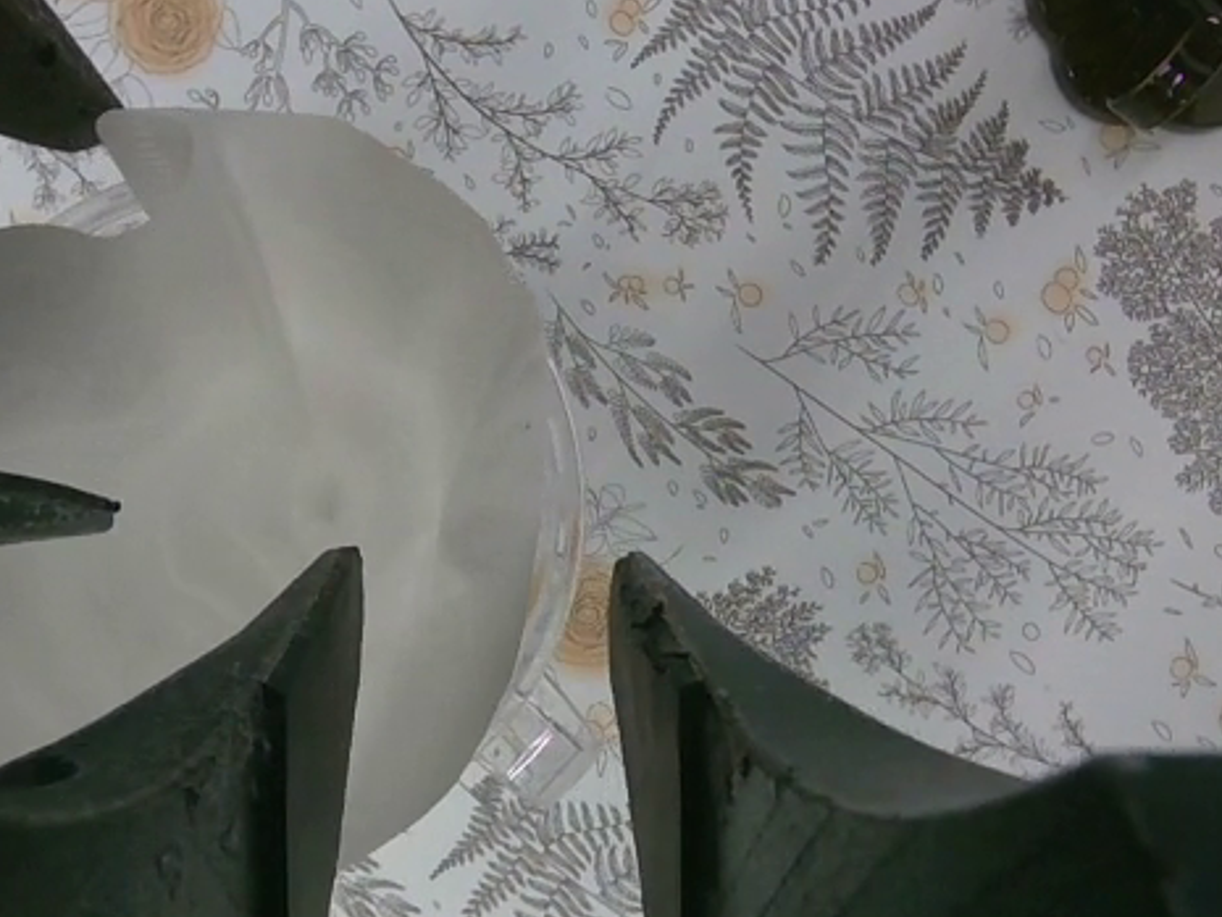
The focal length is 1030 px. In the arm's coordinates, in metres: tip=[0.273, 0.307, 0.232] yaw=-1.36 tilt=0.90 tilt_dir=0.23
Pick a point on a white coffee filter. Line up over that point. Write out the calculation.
White coffee filter: pixel (240, 403)
Going straight down, the gripper lands at: (501, 515)
Offset right in the image: about -0.039 m
Offset up in the image: about 0.027 m
Image right, in the arm's axes = (cos(yaw), sin(yaw)) = (cos(-1.36), sin(-1.36)) = (0.209, -0.978)
Image up, in the arm's axes = (-sin(yaw), cos(yaw)) = (0.978, 0.209)
Move = offset right * image right + offset up * image up = -0.039 * (0.209, -0.978) + 0.027 * (0.978, 0.209) = (0.018, 0.044) m
New position = tip + move = (0.273, 0.307) + (0.018, 0.044) = (0.291, 0.351) m
Distance to move = sqrt(0.018^2 + 0.044^2) = 0.048 m
Lined up already (within 0.02 m)? 0.048 >= 0.02, so no
